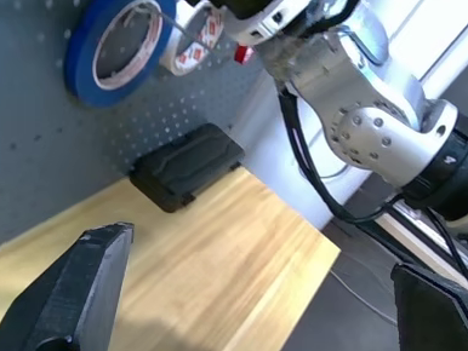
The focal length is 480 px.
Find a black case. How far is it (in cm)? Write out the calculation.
Pixel: (183, 167)
Endpoints: (170, 144), (204, 188)
Apparent size = sqrt((204 - 170)^2 + (188 - 144)^2) = 56 px
True size ≈ 7.8 cm
Distance = focal length * true size / apparent size = 480 * 7.8 / 56 = 66.9 cm
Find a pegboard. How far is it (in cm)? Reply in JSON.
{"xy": [22, 153], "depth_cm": 37.3}
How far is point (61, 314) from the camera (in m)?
0.08
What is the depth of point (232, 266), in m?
0.59
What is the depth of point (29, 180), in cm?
41.3
